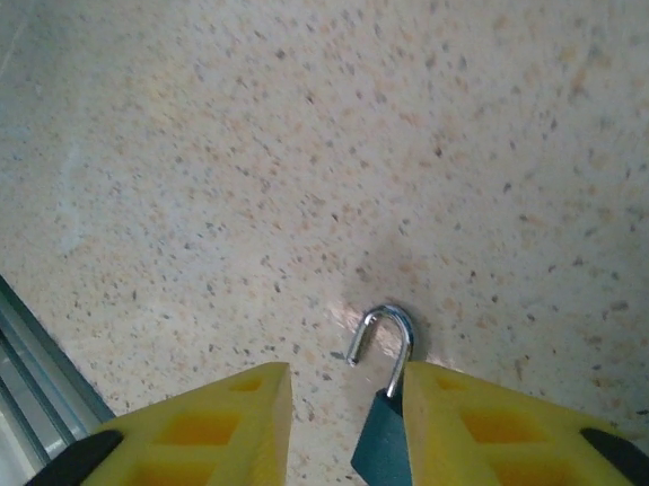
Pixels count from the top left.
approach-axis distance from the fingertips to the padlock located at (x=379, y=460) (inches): 0.4
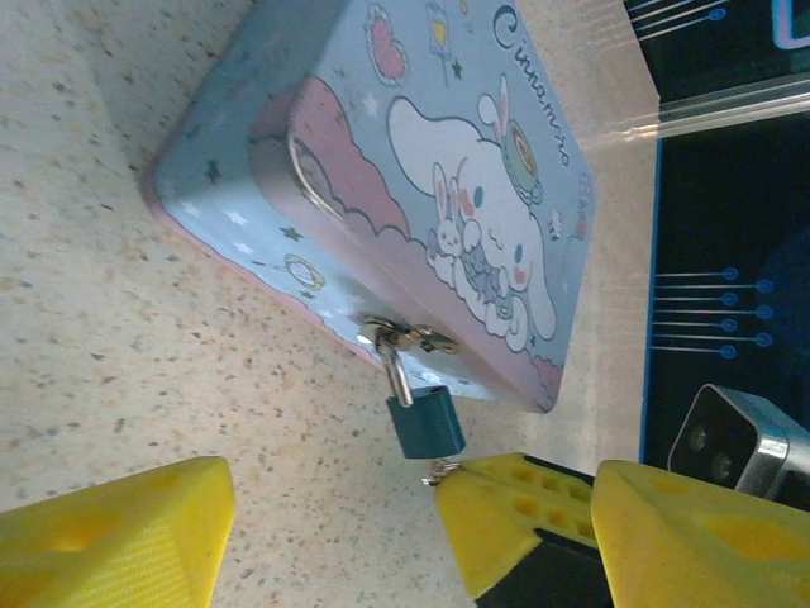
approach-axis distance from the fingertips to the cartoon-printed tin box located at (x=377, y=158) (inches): 2.4
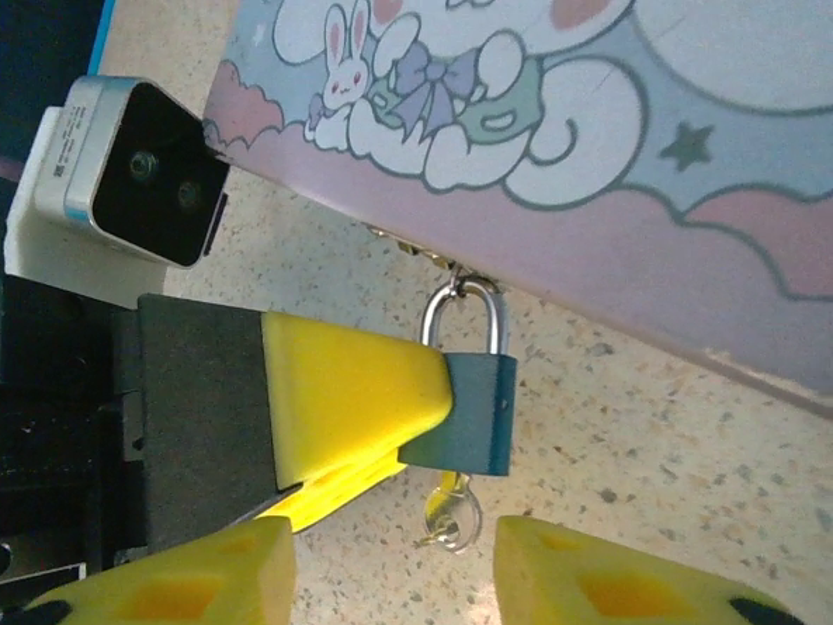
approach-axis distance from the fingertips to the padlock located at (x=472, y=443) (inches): 1.1
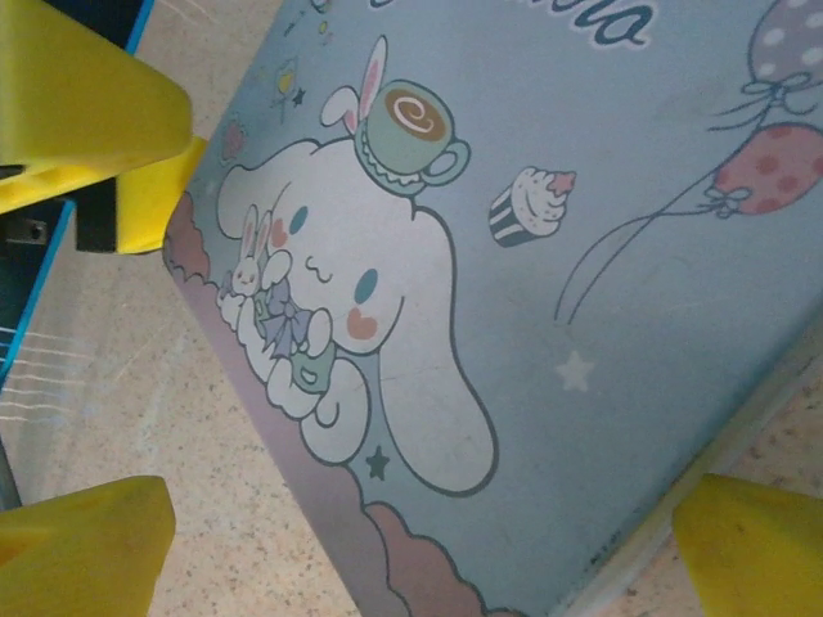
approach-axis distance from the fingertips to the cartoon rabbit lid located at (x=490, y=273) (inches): 0.6
